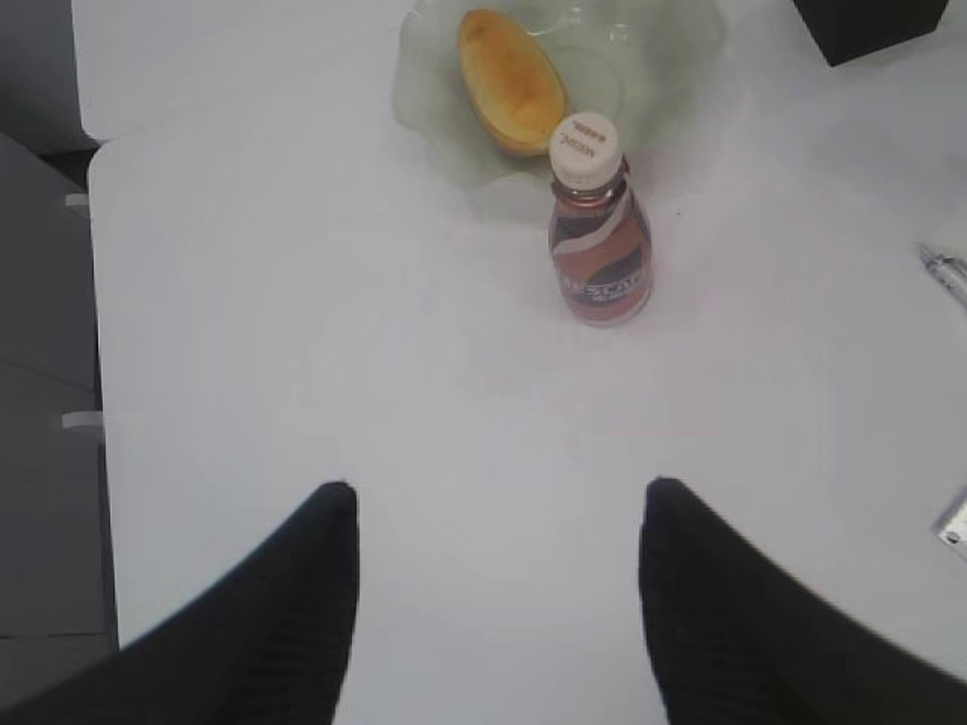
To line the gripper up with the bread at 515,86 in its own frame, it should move 1.5 cm right and 5.1 cm up.
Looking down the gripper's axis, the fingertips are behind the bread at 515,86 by 40.0 cm.
